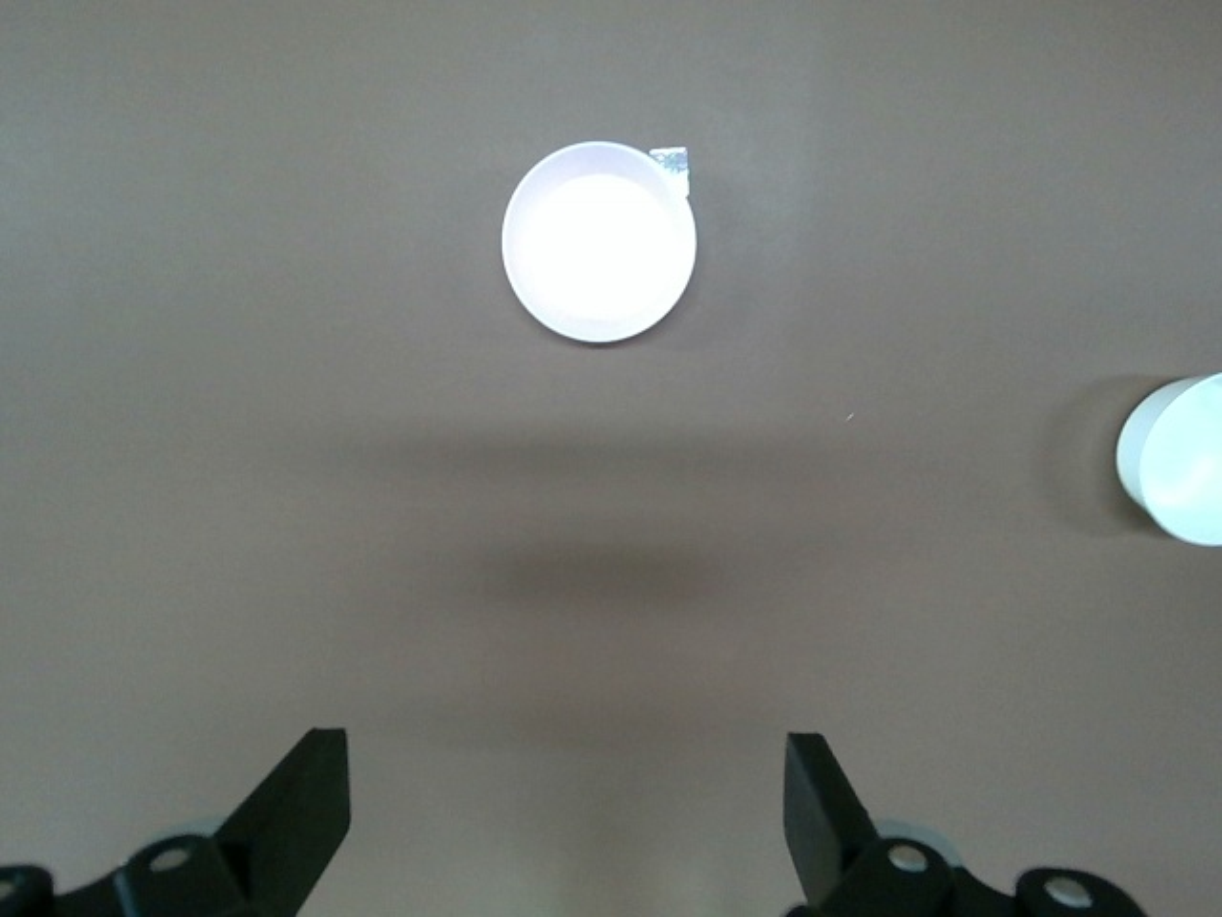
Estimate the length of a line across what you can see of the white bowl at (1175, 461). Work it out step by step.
True size ≈ 10.3 cm
Opposite edges: (1168, 383), (1168, 533)
Size in the image = 533 - 383 = 150 px
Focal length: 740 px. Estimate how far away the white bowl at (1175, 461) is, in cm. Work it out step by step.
Depth = focal length × true size / size in the image = 740 × 10.3 / 150 = 50.8 cm
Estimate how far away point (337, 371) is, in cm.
51.1
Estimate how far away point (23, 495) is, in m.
0.535
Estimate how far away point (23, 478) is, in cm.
53.1
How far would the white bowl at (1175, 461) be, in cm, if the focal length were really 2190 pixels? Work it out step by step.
Depth = focal length × true size / size in the image = 2190 × 10.3 / 150 = 150.4 cm
